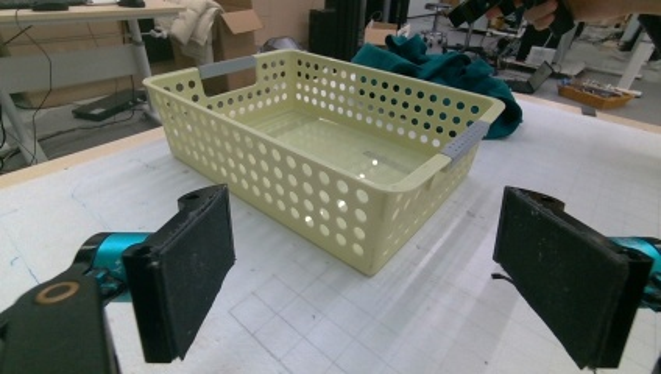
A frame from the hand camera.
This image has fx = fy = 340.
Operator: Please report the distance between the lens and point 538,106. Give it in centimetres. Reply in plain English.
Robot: Maybe 60.7 cm.
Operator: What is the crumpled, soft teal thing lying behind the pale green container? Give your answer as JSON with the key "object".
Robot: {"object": "cloth"}
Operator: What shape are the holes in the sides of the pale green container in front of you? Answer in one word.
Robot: Round
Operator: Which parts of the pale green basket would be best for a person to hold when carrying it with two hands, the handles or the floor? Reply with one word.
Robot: Handles
